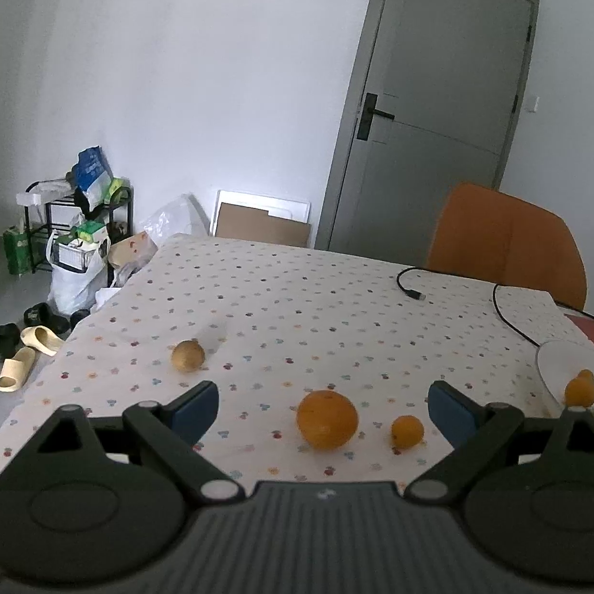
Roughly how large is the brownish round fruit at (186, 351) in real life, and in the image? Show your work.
Actual span ~ 2.6 cm
Opposite edges: (184, 340), (191, 372)
Span in pixels = sqrt((191 - 184)**2 + (372 - 340)**2) = 33 px
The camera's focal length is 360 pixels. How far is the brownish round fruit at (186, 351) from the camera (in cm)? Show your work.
Distance from the camera = focal length * actual span / span in pixels = 360 * 2.6 / 33 = 28.4 cm
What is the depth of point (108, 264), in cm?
143.5
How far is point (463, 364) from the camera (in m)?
0.366
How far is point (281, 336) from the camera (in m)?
0.347
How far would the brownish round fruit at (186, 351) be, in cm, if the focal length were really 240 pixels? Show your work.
Distance from the camera = focal length * actual span / span in pixels = 240 * 2.6 / 33 = 18.9 cm
